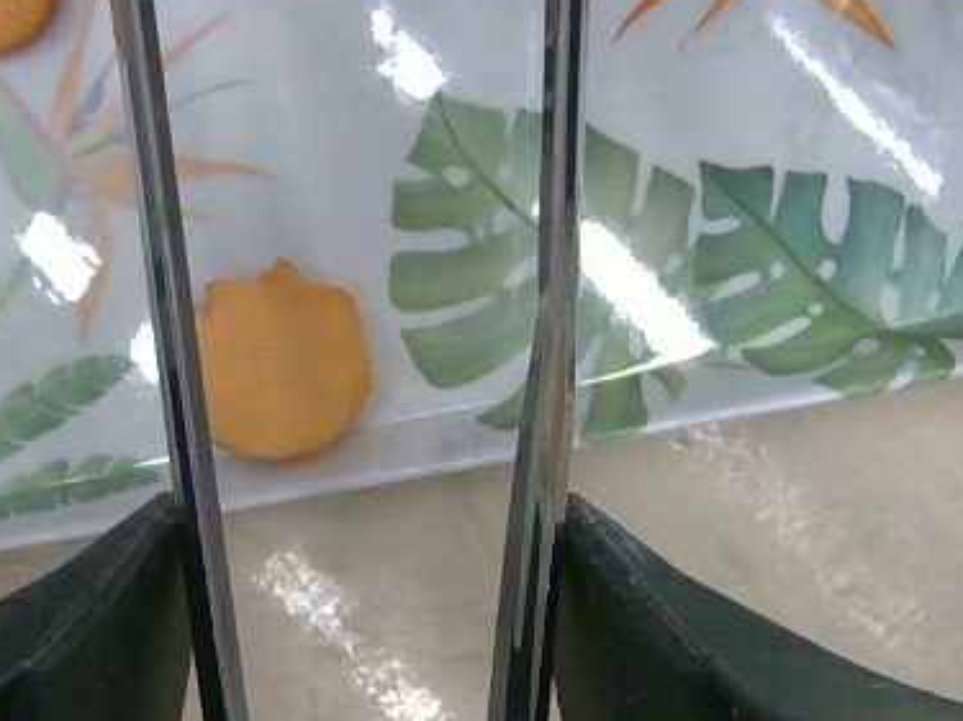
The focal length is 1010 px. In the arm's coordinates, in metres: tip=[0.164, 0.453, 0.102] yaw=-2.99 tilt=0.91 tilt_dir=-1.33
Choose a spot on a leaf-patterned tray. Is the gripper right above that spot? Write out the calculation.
Leaf-patterned tray: pixel (876, 147)
Spot straight below the gripper: (408, 488)
Error right in the picture ≈ 0.100 m
Error up in the picture ≈ 0.073 m
Picture right, in the arm's axes = (cos(yaw), sin(yaw)) = (cos(-2.99), sin(-2.99)) = (-0.989, -0.151)
Picture up, in the arm's axes = (-sin(yaw), cos(yaw)) = (0.151, -0.989)
Move = error right * picture right + error up * picture up = 0.100 * (-0.989, -0.151) + 0.073 * (0.151, -0.989) = (-0.088, -0.087) m
Goal = tip + move = (0.164, 0.453) + (-0.088, -0.087) = (0.076, 0.366) m
Length of the move = sqrt((-0.088)^2 + (-0.087)^2) = 0.124 m
Lined up (within 0.02 m)? 0.124 >= 0.02, so no
